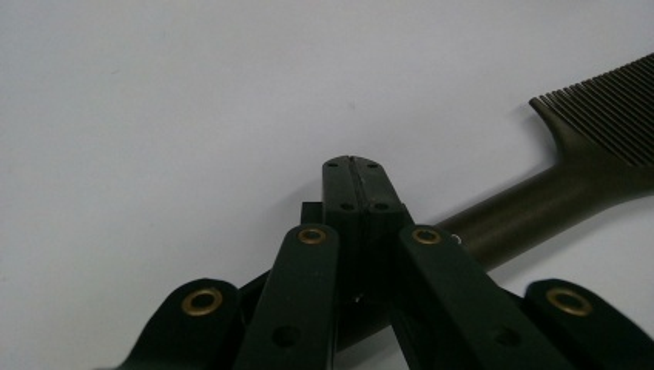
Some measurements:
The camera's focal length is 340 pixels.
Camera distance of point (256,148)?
13.1 cm.
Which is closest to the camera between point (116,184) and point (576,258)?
Point (576,258).
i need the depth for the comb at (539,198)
9.2 cm.
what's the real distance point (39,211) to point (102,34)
9.5 cm.
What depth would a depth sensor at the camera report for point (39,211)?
12.6 cm.
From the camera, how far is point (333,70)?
14.5 cm.
